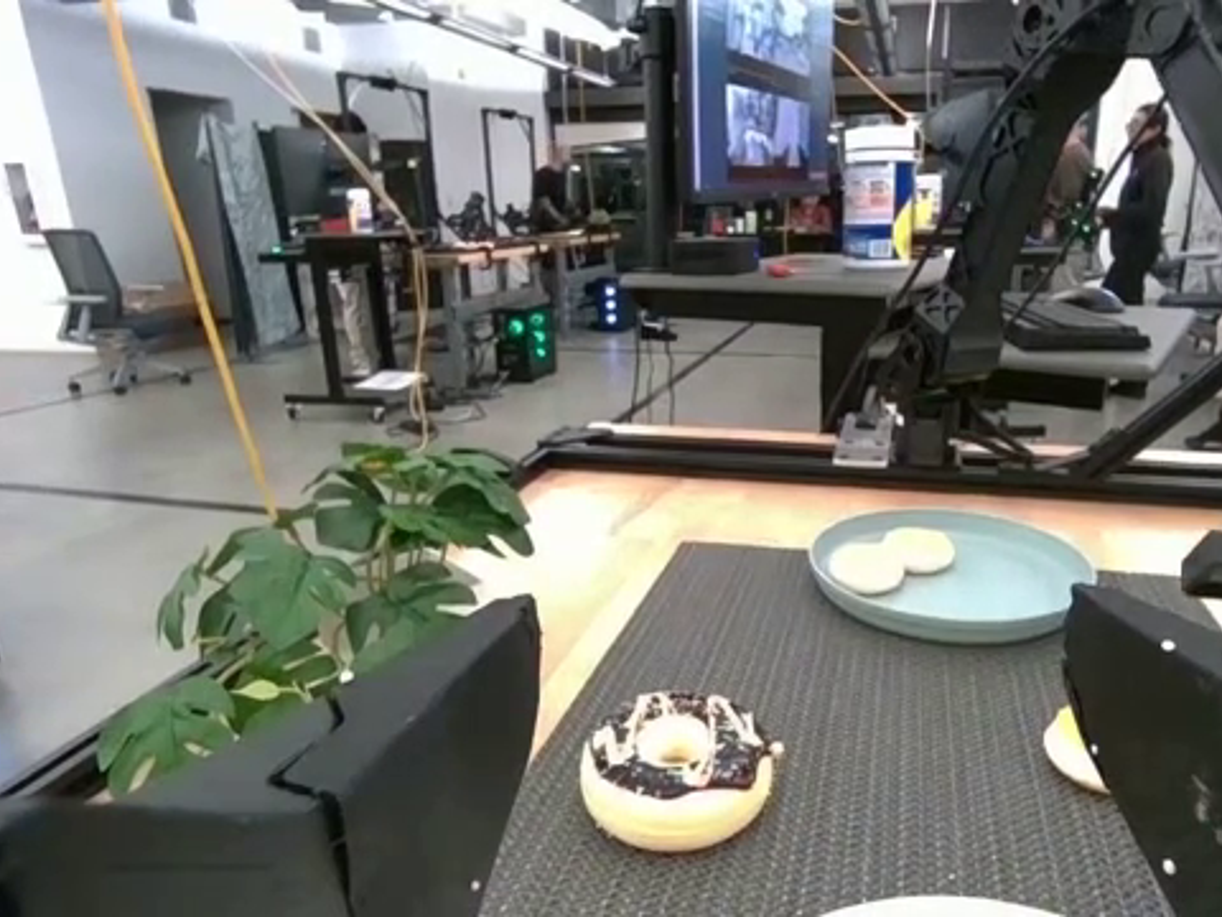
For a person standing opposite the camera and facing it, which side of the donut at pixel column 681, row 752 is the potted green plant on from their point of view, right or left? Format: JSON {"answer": "right"}
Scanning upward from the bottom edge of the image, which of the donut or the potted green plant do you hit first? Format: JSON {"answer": "the donut"}
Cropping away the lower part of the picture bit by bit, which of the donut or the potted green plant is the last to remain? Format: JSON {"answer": "the potted green plant"}
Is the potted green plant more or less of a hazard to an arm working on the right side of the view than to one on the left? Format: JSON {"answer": "less"}
